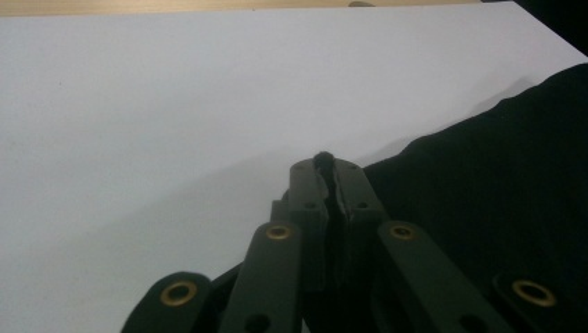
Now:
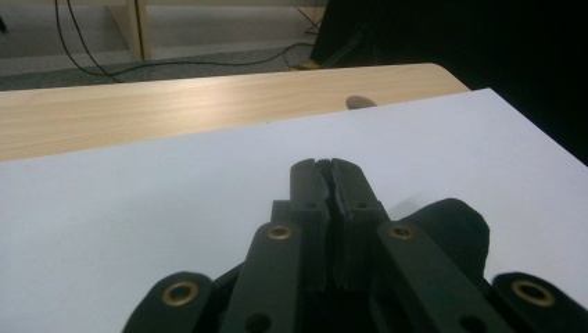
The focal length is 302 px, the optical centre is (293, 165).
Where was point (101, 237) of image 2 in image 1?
[14, 124]
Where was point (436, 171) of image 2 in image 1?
[459, 76]
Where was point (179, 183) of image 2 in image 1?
[134, 67]
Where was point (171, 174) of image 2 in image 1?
[122, 56]
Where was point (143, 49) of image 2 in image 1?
out of view
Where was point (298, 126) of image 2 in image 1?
[292, 18]
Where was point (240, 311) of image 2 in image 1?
on the gripper
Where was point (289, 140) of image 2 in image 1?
[281, 31]
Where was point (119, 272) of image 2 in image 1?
[41, 167]
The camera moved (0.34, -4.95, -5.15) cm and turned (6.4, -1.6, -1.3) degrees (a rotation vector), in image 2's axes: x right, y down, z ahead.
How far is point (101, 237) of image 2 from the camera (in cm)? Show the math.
Same point in image 1: (14, 124)
Lens distortion: small
Without the rotation = (14, 124) rotated by (-6.4, 1.6, 1.3) degrees = (32, 153)
Parallax in y = 153 − 237 = -84 px
Pixels from centre = 153 − 165 = -12 px
Depth = (focal length × move down − pixels from centre × move ahead) / parallax = (302 × (-4.95) − (-12) × (-5.15)) / (-84) = (-1494.9 − 61.8) / (-84) = -1556.7 / (-84) = 18.5 cm
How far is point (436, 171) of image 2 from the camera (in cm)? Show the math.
Same point in image 1: (459, 76)
Lens distortion: small
Without the rotation = (459, 76) rotated by (-6.4, 1.6, 1.3) degrees = (467, 114)
Parallax in y = 114 − 171 = -57 px
Pixels from centre = 114 − 165 = -51 px
Depth = (focal length × move down − pixels from centre × move ahead) / parallax = (302 × (-4.95) − (-51) × (-5.15)) / (-57) = (-1494.9 − 262.65) / (-57) = -1757.55 / (-57) = 30.8 cm
